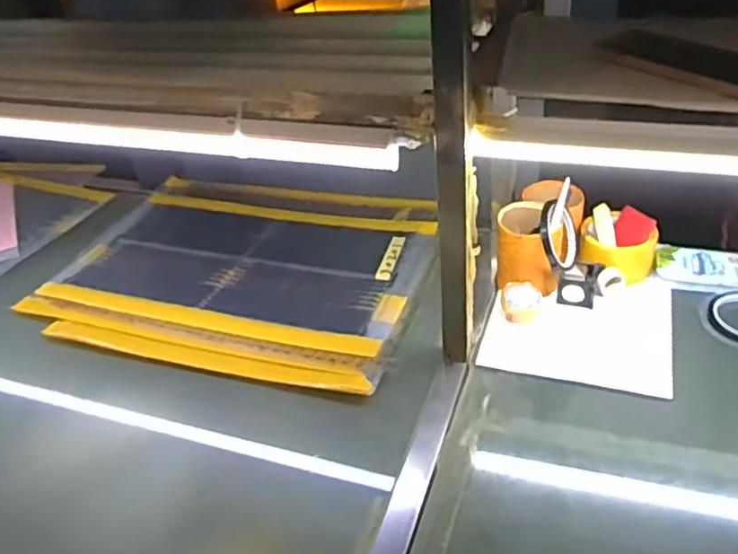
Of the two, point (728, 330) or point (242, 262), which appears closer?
point (728, 330)

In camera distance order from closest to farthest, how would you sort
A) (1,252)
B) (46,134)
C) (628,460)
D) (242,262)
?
(628,460) < (46,134) < (242,262) < (1,252)

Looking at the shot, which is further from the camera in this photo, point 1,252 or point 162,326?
point 1,252

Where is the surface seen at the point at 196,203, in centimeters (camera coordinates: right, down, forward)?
(-30.9, -13.2, 114.1)

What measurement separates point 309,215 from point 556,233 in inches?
16.69

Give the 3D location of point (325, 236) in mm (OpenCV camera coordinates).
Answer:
(-69, -64, 1015)

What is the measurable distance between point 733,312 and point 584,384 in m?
0.24

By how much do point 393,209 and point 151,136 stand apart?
45.0 cm

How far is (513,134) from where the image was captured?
2.093 feet

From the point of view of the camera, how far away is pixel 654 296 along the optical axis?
0.84 meters

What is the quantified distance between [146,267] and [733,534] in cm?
83.7

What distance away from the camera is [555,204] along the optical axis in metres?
0.80

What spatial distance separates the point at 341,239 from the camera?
1.00 meters

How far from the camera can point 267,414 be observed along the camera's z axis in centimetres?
116.1

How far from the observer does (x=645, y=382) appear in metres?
0.72

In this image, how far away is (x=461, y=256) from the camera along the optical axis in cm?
67.4

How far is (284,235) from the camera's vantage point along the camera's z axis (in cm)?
103.2

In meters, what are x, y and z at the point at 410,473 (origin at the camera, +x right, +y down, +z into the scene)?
(0.043, 0.201, 0.655)

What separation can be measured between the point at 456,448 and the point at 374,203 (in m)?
0.49

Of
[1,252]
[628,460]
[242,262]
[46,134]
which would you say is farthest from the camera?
[1,252]

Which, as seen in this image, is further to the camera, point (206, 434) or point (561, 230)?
point (206, 434)

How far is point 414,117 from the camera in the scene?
60.2cm

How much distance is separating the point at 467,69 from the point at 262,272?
501mm
